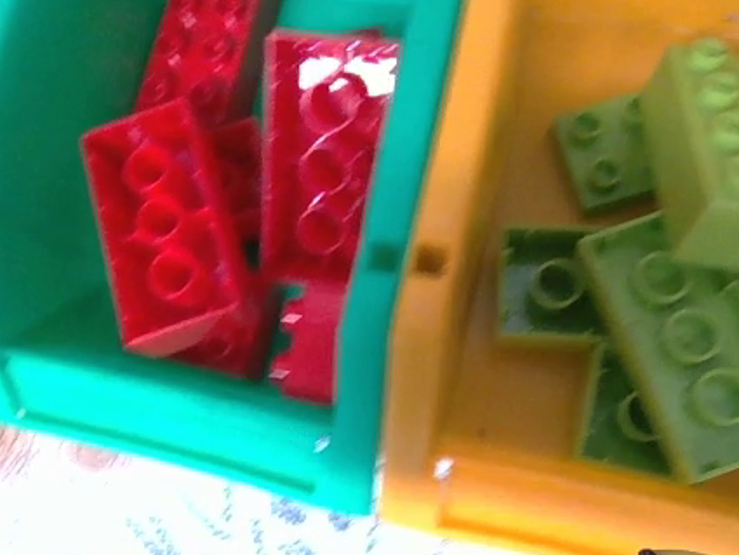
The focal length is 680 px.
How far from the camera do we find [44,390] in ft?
0.60

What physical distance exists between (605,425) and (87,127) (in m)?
0.17

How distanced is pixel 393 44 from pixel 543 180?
7.4 centimetres

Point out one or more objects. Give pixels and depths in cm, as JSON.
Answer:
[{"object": "light green legos", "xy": [703, 312], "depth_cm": 16.1}, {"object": "green bin", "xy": [359, 355], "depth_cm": 13.9}, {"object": "red legos", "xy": [209, 173], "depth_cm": 18.3}]

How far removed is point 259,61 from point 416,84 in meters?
0.10

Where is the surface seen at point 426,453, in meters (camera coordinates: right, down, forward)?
(0.013, 0.040, 0.150)

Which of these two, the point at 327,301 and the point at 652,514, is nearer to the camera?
the point at 652,514

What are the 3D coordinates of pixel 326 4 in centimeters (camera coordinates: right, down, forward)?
(-1.5, -9.6, 24.5)

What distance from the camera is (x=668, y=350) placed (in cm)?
16.2

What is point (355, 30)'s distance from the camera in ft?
0.79

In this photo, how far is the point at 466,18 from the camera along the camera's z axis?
14.7 centimetres

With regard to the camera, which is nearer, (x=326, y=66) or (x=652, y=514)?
(x=652, y=514)

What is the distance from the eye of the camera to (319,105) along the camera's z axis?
0.560ft

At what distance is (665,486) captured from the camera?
0.512ft

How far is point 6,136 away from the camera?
0.18m

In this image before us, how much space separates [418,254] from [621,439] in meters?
0.08

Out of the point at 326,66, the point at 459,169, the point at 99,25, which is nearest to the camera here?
the point at 459,169

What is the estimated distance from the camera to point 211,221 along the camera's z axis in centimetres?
17.9
